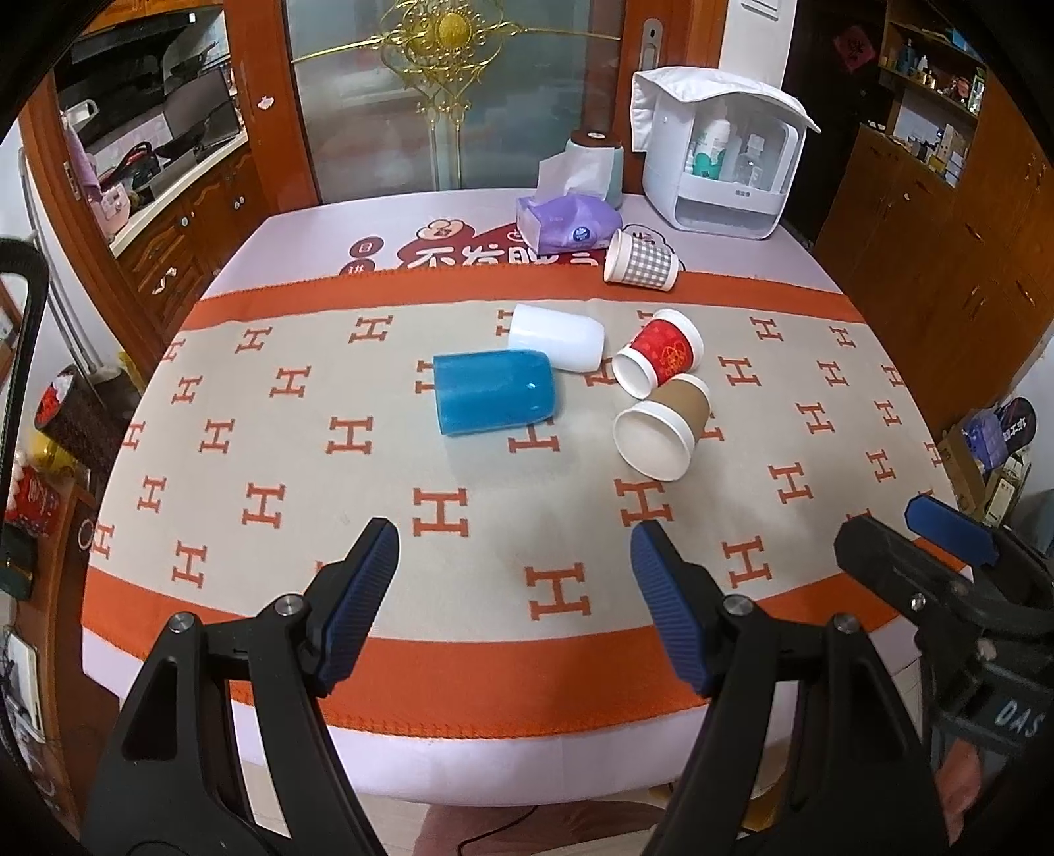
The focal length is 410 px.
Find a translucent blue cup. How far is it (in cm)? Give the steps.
Location: (488, 390)
Opposite edges: (436, 396), (553, 382)
Size in the image = √((553 - 436)² + (396 - 382)²) = 118 px
Physical size ≈ 10.8 cm
Distance from the camera = focal length × physical size / size in the image = 410 × 10.8 / 118 = 37.5 cm
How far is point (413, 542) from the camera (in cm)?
32.3
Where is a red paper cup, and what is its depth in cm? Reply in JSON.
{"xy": [667, 349], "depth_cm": 38.1}
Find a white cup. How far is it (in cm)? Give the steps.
Location: (572, 340)
Opposite edges: (510, 330), (603, 349)
Size in the image = √((603 - 510)² + (349 - 330)²) = 95 px
Physical size ≈ 9.3 cm
Distance from the camera = focal length × physical size / size in the image = 410 × 9.3 / 95 = 40.1 cm
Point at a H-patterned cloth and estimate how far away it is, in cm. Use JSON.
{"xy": [283, 423], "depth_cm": 38.8}
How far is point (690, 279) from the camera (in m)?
0.552
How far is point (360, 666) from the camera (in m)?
0.258
